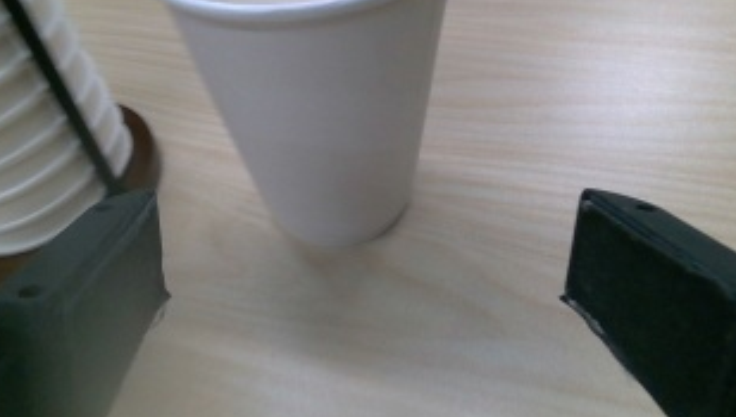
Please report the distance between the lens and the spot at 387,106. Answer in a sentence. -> Its depth is about 145 millimetres.
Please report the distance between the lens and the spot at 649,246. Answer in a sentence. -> Its depth is about 82 millimetres.
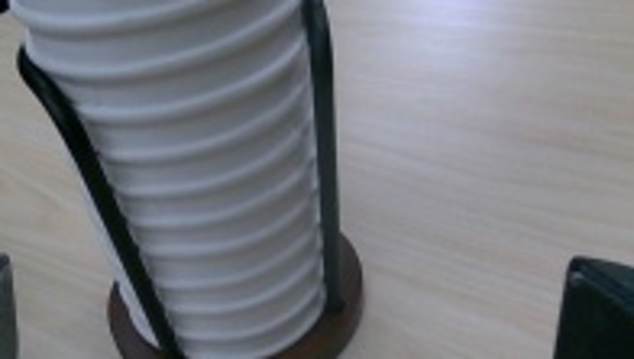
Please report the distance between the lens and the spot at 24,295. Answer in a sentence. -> Its depth is about 314 millimetres.
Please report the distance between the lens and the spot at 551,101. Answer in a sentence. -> Its depth is about 398 millimetres.
